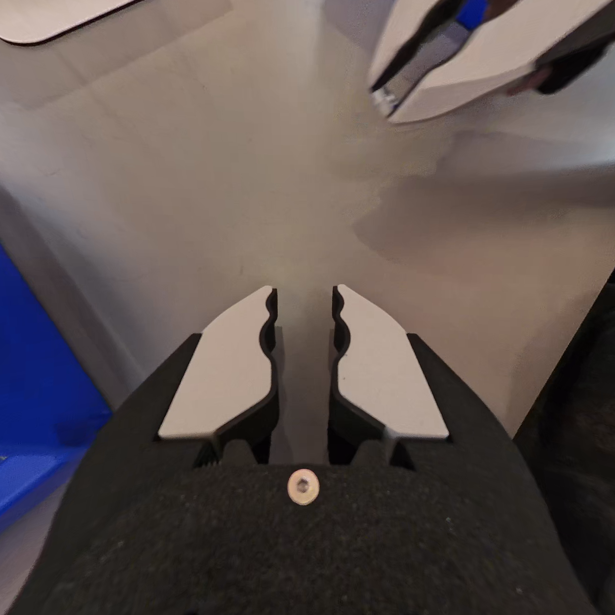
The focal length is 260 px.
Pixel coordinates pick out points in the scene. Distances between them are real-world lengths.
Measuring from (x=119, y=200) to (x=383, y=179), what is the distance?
0.203 metres

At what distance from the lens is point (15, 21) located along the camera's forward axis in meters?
0.232

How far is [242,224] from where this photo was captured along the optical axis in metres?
0.191

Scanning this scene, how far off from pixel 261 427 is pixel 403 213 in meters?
0.190

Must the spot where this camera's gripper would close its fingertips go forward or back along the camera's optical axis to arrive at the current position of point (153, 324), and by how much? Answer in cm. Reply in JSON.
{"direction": "forward", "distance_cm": 2.2}

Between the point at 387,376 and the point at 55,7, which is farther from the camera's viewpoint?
the point at 55,7

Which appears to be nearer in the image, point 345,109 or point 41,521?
point 41,521

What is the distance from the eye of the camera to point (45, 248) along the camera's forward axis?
0.575 feet

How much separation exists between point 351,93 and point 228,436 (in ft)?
0.963

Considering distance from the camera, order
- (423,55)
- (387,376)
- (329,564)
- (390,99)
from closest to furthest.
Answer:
(329,564) < (387,376) < (390,99) < (423,55)

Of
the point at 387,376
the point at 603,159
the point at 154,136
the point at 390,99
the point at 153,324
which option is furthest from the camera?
the point at 603,159

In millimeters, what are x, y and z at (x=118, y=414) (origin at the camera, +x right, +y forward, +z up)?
(-48, 66, -27)

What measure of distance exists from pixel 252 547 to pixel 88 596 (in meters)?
0.023

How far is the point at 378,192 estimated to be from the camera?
0.206 m

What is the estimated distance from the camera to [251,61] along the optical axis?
0.791 feet

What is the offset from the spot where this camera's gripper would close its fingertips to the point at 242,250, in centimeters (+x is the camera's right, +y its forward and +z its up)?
(-4.5, 4.1, 3.1)

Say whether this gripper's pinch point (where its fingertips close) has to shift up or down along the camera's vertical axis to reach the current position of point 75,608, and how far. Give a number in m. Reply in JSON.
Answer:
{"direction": "down", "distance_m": 0.052}

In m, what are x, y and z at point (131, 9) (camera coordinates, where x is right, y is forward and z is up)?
(-0.172, 0.252, 0.291)

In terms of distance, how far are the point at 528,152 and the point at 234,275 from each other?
276mm

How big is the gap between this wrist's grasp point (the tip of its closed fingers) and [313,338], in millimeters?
40

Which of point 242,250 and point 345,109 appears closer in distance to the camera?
point 242,250

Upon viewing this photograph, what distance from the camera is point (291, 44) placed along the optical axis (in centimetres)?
25.1

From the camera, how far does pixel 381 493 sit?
4.8 cm

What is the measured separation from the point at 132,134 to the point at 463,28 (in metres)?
0.352

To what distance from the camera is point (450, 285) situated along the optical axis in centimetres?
18.6

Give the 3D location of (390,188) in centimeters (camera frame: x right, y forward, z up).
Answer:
(6.7, 20.8, 9.6)

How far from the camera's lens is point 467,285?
0.186 m
